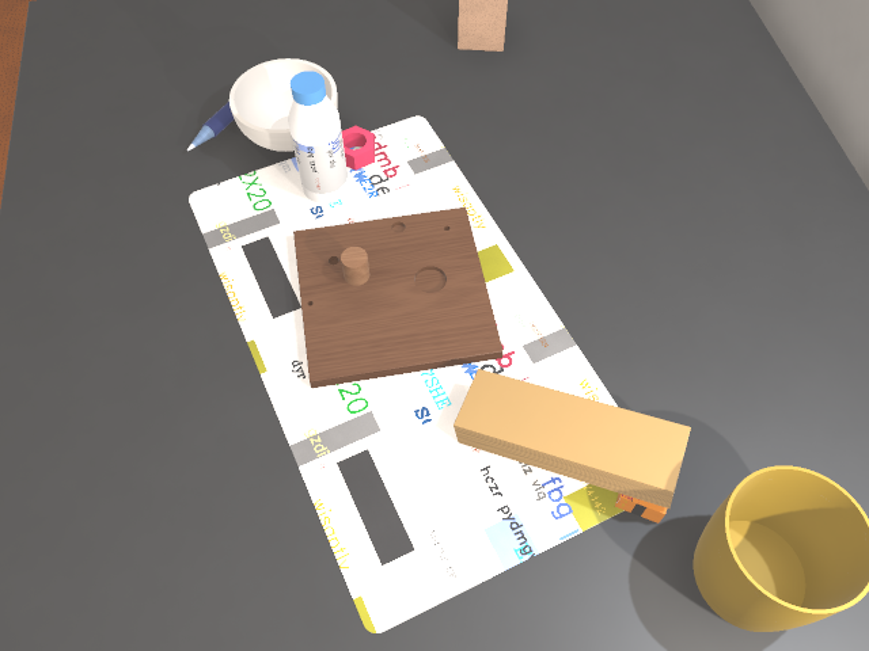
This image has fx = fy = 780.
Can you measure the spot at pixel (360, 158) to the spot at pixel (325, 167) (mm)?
66
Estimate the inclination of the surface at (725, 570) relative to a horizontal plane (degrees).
89
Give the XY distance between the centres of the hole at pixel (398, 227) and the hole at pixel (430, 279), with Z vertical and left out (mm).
69
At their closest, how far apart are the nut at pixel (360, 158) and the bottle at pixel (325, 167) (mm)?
9
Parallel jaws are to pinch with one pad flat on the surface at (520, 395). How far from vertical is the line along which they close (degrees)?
9
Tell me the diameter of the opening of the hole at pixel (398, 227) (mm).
13
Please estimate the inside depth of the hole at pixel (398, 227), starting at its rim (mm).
5
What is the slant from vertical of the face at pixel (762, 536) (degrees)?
90
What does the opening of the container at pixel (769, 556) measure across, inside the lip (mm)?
93
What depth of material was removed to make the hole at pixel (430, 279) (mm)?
5
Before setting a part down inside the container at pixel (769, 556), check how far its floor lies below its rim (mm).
96
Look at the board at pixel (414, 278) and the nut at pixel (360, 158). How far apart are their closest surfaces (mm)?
79
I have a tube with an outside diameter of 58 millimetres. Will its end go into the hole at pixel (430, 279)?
No
